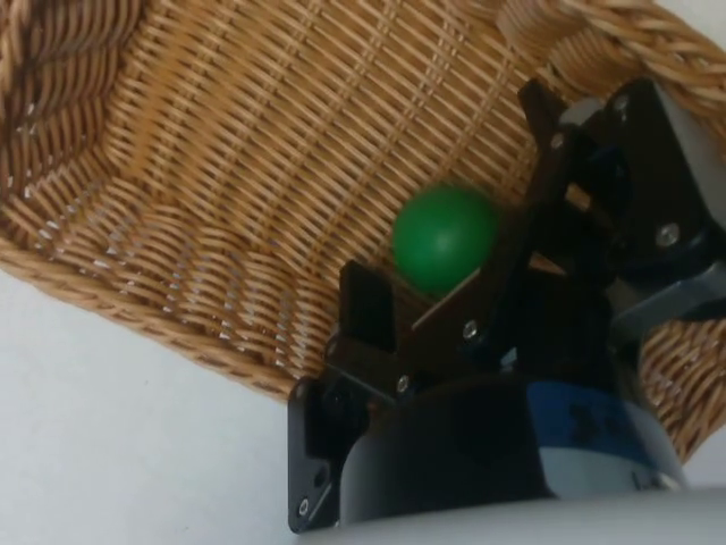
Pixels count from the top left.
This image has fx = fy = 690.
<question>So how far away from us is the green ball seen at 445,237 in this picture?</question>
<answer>Estimated at 25.2 centimeters.</answer>
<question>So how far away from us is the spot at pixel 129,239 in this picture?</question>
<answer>Estimated at 27.5 centimeters.</answer>
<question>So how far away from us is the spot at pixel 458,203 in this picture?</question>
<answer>Estimated at 25.6 centimeters.</answer>
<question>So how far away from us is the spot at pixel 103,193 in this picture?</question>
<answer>Estimated at 28.0 centimeters.</answer>
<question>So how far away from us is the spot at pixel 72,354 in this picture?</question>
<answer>Estimated at 34.8 centimeters.</answer>
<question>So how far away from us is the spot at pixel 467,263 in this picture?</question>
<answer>Estimated at 25.3 centimeters.</answer>
